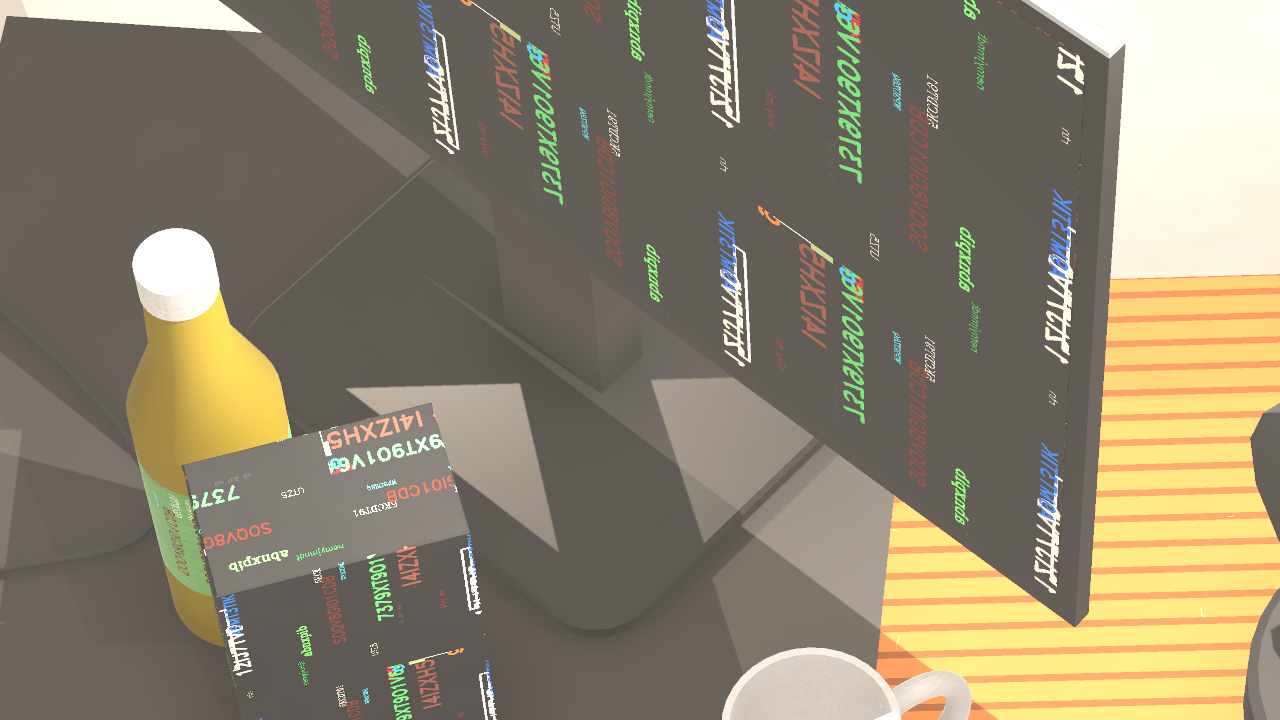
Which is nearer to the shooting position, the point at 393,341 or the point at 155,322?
the point at 155,322

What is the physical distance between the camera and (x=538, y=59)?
5.811ft

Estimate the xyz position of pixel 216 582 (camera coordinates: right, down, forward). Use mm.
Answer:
(-155, 81, 1739)

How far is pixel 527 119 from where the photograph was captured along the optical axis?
1.814 meters

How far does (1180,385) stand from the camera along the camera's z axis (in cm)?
196.9

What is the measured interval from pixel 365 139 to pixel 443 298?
9.9 centimetres

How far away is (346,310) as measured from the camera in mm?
1995

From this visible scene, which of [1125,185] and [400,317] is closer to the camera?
[400,317]

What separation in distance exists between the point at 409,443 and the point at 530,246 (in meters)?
0.173

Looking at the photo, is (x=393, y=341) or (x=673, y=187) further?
(x=393, y=341)

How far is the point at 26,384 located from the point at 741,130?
43.2 cm

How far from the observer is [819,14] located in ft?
5.223

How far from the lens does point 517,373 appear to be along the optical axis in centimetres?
197.4

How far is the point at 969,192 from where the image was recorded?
1600 mm

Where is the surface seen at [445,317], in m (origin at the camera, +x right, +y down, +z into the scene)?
(-0.081, -0.018, 1.991)

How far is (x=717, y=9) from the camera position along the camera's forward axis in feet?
5.387

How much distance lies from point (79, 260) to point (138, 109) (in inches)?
3.23
